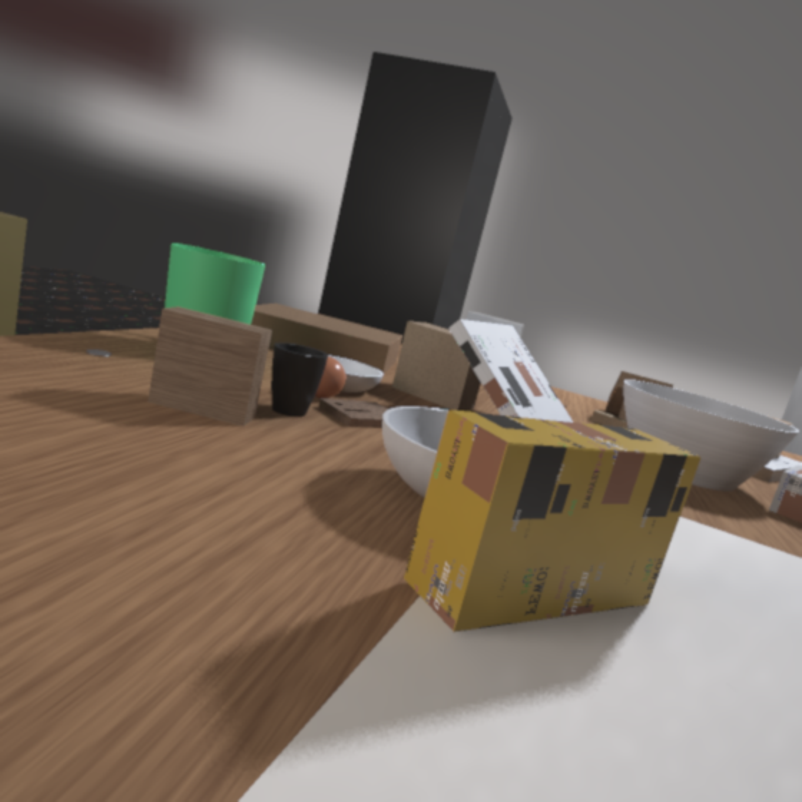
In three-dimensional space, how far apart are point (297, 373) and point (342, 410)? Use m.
0.07
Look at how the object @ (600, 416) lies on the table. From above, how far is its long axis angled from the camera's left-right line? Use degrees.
42
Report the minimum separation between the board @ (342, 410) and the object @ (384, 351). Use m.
0.20
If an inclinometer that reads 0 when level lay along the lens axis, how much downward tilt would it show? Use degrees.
12
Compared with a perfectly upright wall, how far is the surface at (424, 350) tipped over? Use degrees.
0
